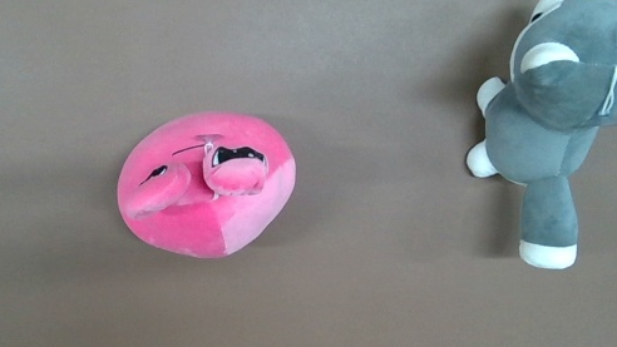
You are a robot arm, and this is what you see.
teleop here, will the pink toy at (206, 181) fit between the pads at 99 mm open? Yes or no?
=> no
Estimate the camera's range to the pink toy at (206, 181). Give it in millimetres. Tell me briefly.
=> 408 mm from the camera.
